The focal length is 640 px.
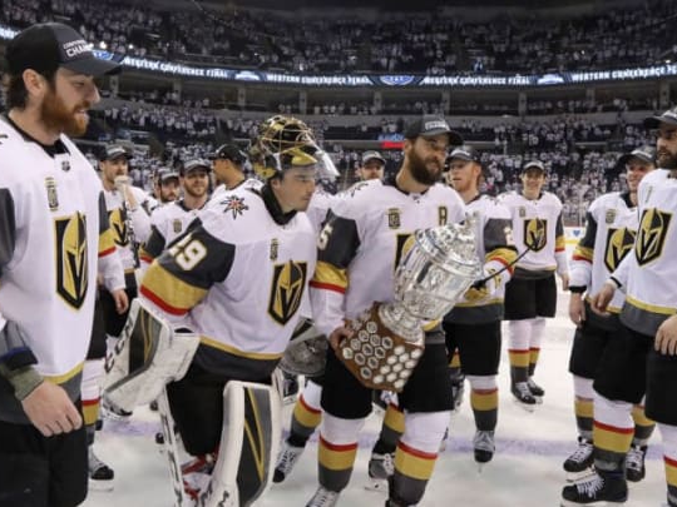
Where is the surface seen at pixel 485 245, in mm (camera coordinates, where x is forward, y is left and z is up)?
(4025, -925, 47)

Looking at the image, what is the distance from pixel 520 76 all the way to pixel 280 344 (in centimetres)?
3142

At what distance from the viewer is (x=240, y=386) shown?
2440 millimetres

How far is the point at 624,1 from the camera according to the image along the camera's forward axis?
34.0m

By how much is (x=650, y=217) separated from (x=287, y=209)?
1765 mm

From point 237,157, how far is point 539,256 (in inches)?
118

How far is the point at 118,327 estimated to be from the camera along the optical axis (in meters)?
4.64

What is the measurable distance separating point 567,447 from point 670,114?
2400 mm

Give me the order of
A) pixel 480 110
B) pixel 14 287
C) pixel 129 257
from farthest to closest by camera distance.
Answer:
pixel 480 110
pixel 129 257
pixel 14 287

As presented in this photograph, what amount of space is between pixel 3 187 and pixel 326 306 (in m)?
1.62

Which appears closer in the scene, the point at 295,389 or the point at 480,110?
the point at 295,389

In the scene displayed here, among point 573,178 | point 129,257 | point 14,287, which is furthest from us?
point 573,178

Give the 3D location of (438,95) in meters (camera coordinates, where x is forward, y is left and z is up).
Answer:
(33.88, -5.26, 8.33)

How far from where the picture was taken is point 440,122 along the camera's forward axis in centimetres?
317

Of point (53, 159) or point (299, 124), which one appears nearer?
point (53, 159)

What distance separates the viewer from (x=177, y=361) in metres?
2.37

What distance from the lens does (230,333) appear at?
2576 millimetres

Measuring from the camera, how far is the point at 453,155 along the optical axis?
4808 millimetres

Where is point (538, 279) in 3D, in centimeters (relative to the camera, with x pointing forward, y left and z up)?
(592, -185, -24)

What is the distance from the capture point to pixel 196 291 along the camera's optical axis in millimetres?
2511

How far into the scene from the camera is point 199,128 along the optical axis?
3044 centimetres

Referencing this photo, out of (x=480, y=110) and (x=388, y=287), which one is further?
(x=480, y=110)

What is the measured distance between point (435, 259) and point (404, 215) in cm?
58
